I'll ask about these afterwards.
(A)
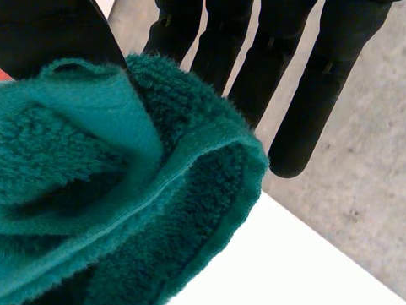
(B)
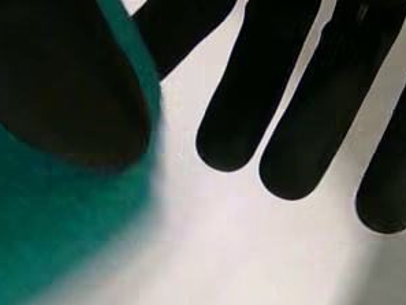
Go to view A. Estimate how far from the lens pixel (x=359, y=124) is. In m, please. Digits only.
0.626

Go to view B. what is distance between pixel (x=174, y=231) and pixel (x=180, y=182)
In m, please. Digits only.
0.045

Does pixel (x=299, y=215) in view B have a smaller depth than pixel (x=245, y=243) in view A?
nope

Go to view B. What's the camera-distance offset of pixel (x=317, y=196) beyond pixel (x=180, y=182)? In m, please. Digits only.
0.193

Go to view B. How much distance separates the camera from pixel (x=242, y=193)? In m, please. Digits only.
0.476

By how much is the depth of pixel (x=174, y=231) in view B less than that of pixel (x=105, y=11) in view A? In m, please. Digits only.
0.524

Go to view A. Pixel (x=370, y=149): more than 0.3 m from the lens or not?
yep

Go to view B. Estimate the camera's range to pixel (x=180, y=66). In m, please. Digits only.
0.484

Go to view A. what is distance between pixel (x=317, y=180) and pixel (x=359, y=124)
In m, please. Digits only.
0.130

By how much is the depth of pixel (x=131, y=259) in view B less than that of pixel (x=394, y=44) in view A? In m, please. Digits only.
0.256

